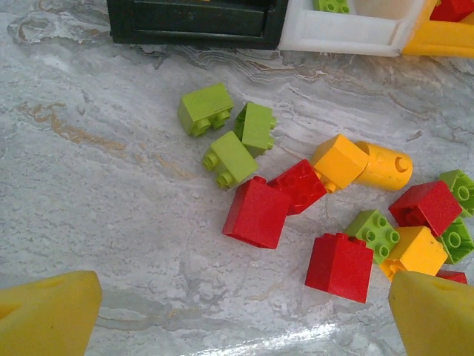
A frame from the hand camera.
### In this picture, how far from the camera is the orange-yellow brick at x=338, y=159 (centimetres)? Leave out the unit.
22.3

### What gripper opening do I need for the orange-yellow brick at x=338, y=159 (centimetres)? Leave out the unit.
4.0

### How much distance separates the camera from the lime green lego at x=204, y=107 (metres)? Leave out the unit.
0.195

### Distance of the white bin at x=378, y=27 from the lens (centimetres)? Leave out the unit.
24.1

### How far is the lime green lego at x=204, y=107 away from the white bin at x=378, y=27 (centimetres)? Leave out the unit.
16.7

